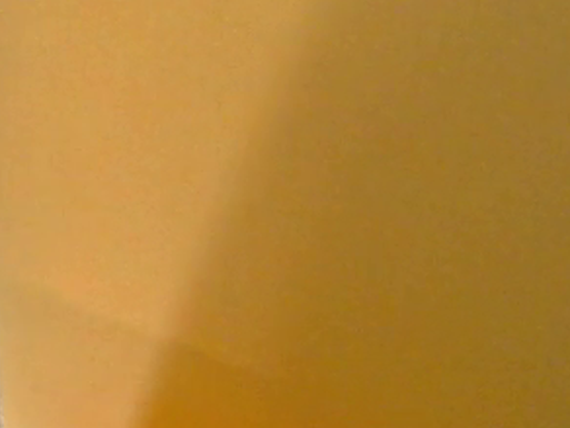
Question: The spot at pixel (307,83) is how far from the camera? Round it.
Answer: 9 centimetres

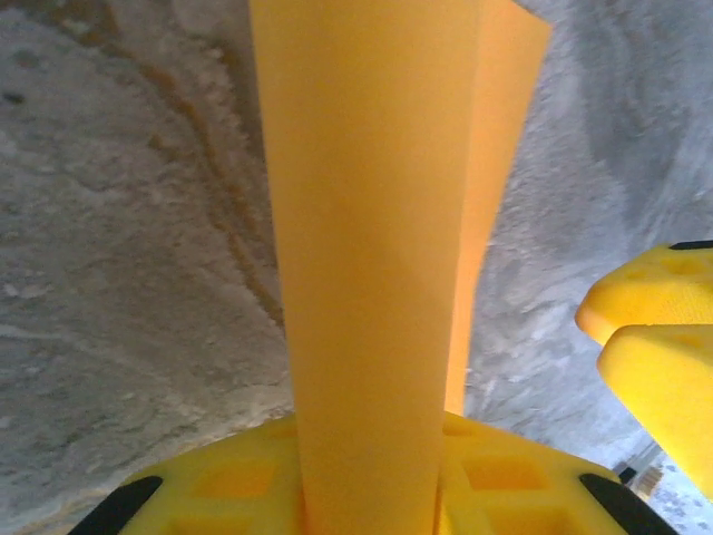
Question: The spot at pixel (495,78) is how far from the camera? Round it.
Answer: 10 centimetres

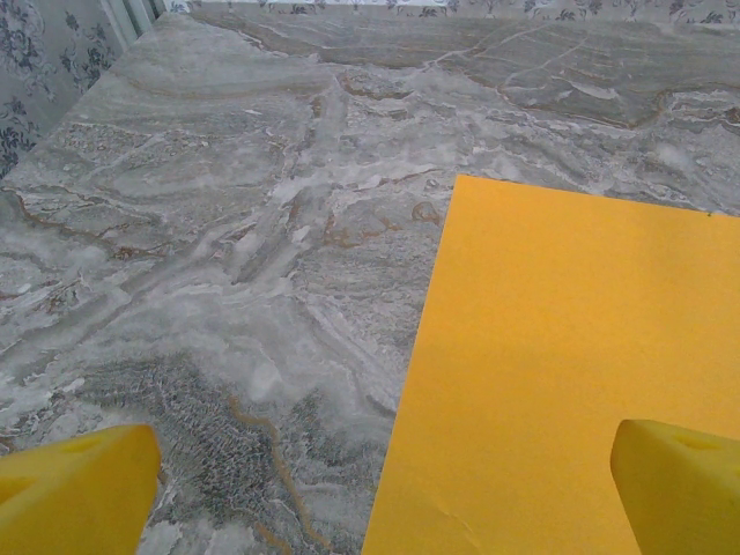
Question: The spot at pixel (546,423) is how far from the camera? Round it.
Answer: 16 centimetres

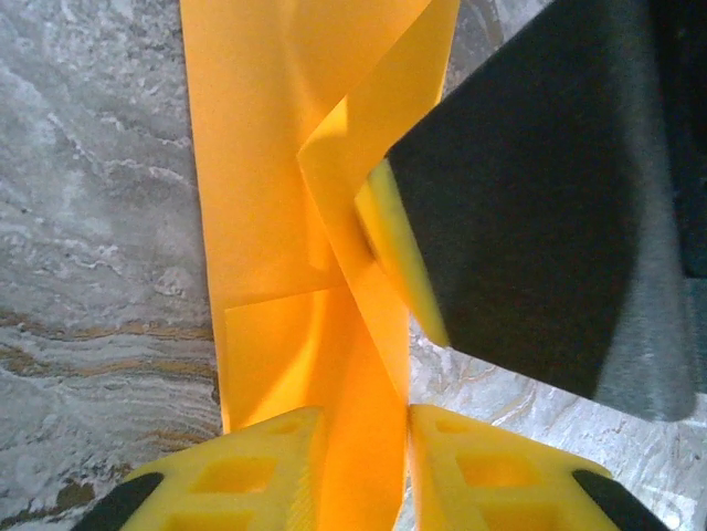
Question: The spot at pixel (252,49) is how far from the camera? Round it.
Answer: 10 centimetres

